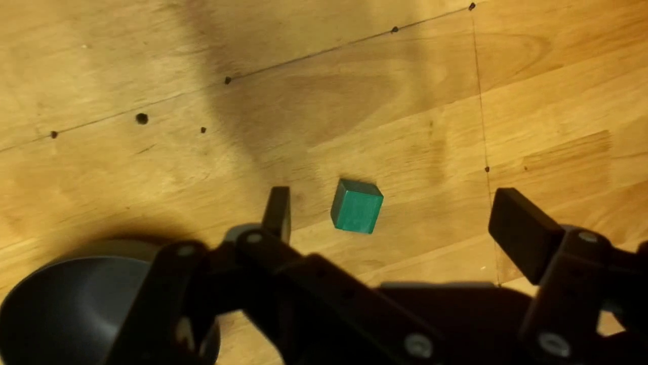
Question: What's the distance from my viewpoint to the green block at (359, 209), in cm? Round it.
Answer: 33

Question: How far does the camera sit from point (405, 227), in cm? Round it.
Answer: 38

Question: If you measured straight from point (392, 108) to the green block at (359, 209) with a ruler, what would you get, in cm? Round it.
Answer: 10

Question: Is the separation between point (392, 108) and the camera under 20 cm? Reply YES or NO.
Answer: NO.

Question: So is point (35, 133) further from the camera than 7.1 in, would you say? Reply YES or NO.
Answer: YES.

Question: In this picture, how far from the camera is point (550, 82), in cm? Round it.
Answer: 35

